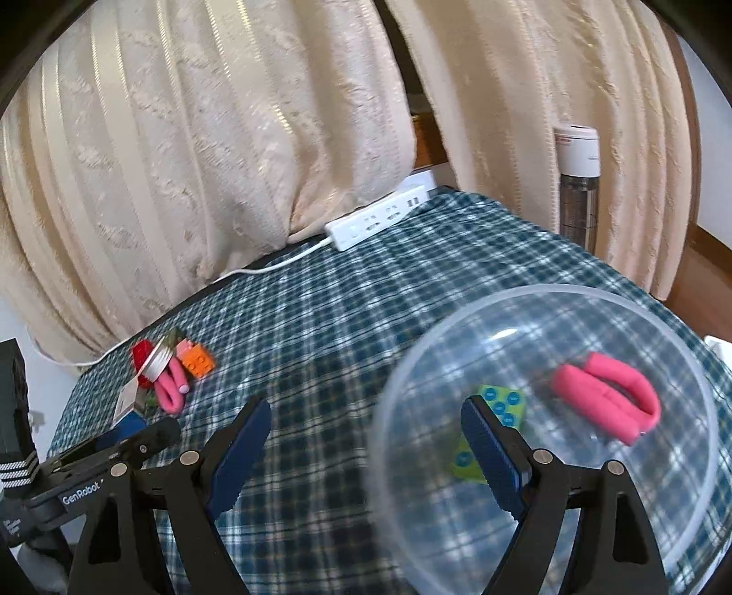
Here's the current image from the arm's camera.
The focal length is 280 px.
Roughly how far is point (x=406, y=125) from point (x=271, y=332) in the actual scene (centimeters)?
36 cm or so.

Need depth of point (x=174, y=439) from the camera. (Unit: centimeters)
Close to 15 cm.

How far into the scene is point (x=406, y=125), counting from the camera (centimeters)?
It's 36 cm away.

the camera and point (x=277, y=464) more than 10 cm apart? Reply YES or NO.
YES

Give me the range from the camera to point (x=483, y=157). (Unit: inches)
Looks like 18 in.

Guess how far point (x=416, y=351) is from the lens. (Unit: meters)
0.19 m from the camera.

